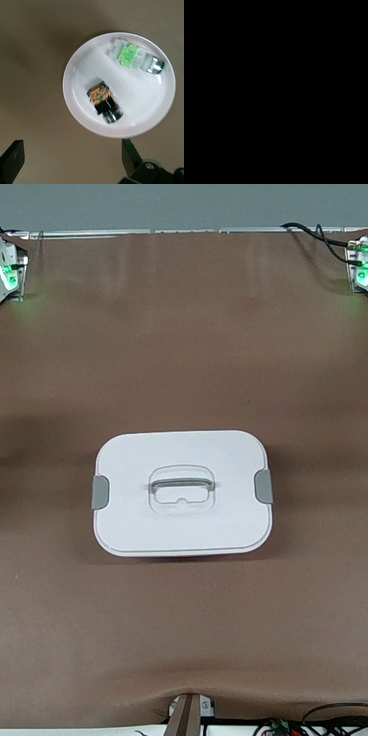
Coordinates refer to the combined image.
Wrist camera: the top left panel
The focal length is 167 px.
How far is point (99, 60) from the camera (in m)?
0.284
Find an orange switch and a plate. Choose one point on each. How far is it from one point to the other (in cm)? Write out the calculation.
Orange switch: at (104, 101), depth ≈ 27.5 cm
Plate: at (83, 74), depth ≈ 29.6 cm
Gap across the image ≈ 5.8 cm
Depth gap = 29.6 - 27.5 = 2.1 cm
Straight-line distance = √(gap across the image² + depth gap²) = √(5.8² + 2.1²) = 6.2 cm
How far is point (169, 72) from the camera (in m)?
0.259
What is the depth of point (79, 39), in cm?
28.2
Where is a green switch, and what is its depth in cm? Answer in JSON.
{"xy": [134, 57], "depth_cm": 24.7}
